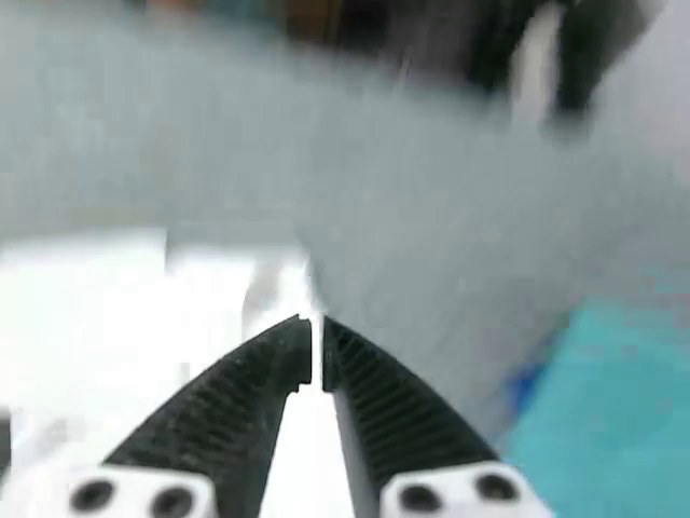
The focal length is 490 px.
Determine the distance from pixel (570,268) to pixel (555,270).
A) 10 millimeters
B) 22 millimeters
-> A
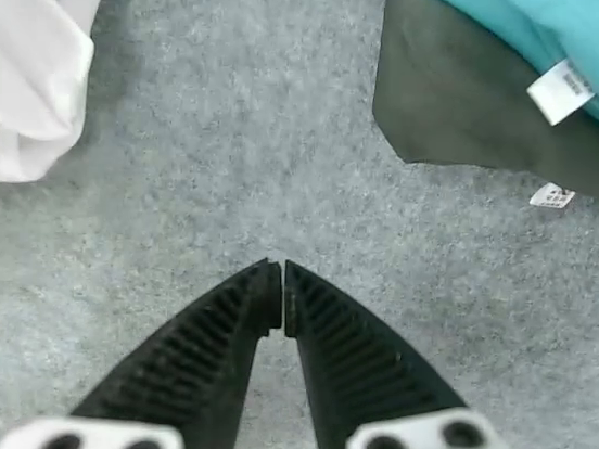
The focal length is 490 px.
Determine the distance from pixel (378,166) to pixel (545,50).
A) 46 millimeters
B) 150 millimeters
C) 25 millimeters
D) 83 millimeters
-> D
